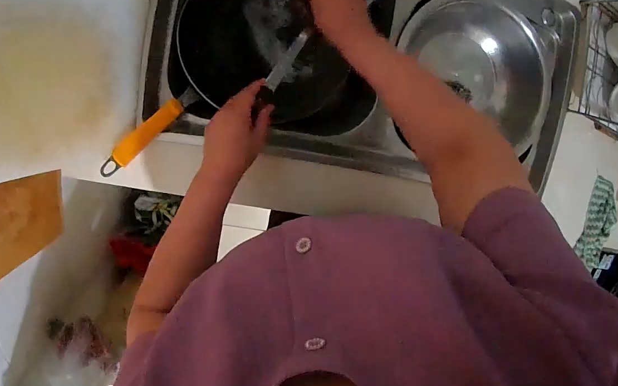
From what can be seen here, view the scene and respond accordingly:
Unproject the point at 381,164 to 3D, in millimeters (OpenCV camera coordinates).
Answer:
(112, -44, 518)

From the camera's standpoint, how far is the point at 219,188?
1.283ft

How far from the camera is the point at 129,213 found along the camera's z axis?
105.2 cm

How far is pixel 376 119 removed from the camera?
55.0cm

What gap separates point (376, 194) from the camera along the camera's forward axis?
0.497m

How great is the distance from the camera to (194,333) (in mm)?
241

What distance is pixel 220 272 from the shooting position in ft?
0.956

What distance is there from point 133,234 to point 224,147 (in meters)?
0.906

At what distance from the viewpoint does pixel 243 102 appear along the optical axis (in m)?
0.406

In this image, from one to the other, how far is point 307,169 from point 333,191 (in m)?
0.052

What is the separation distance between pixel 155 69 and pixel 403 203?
44.2 cm

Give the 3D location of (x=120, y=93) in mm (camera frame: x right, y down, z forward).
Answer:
(-283, -155, 444)

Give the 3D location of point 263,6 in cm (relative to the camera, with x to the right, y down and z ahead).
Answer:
(-9.5, -39.2, 63.6)

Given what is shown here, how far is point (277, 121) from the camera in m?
0.672

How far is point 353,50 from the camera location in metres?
0.408
